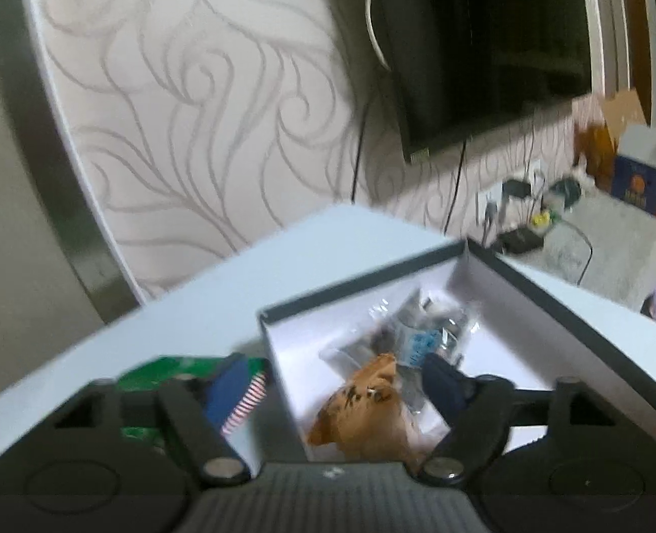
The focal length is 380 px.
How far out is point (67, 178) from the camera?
333mm

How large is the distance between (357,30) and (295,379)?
0.540 metres

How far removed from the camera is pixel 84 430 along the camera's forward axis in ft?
0.207

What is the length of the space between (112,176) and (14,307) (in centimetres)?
21.0

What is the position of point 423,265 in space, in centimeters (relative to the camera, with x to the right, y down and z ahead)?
(7.1, -0.1, 27.3)

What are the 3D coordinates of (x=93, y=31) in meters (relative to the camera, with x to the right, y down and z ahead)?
(-0.287, -0.287, 0.323)

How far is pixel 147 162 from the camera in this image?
0.434m

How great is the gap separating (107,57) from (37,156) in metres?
0.151

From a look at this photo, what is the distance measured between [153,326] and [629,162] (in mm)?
1343

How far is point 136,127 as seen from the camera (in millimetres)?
409

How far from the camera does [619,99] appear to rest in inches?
37.00

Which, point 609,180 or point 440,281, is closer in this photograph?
point 440,281

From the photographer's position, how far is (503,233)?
94.2 centimetres

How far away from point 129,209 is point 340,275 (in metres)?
0.300

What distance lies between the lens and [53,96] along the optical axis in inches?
12.53

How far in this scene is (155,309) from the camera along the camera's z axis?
1.206 ft

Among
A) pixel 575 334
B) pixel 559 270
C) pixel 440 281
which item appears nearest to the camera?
pixel 575 334

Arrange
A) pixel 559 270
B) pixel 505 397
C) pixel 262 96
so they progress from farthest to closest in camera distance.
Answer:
pixel 559 270, pixel 262 96, pixel 505 397

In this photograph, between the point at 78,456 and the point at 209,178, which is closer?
the point at 78,456

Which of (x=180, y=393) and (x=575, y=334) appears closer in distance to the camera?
(x=180, y=393)

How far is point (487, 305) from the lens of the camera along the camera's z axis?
25.7cm

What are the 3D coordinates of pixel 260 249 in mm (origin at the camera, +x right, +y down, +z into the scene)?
(-78, -20, 429)

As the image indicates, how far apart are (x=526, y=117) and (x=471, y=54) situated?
0.259 m
